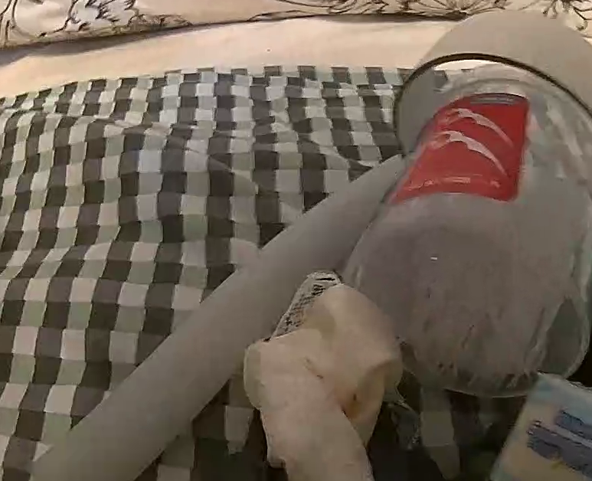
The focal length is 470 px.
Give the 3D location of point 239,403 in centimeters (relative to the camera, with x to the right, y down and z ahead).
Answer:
(-1.6, 4.6, 12.7)

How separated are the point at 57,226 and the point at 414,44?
0.240 meters

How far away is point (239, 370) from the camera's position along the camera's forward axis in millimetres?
133

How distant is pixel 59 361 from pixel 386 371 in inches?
3.98

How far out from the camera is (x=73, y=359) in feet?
0.436

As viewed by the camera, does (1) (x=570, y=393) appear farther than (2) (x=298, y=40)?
No

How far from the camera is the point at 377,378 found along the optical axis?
0.096 metres

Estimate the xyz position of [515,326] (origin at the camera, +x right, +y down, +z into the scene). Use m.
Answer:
(0.046, 0.017, 0.089)

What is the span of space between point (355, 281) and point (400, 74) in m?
0.184

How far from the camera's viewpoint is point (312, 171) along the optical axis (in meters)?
0.186

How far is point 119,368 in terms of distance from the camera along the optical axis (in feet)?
0.432

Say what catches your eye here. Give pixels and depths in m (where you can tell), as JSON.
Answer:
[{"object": "clear jar", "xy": [487, 234]}, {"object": "crumpled cream cloth", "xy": [328, 433], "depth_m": 0.086}, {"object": "grey tube", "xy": [211, 365], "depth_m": 0.130}, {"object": "checked cloth", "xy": [151, 203], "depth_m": 0.175}]

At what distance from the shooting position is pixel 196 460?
0.380 feet

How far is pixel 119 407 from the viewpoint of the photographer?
11.7 cm

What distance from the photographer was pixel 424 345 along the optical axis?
0.098 metres

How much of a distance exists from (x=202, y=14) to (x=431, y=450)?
0.966 feet

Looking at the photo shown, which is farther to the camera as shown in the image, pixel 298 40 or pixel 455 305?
pixel 298 40

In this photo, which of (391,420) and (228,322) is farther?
(228,322)
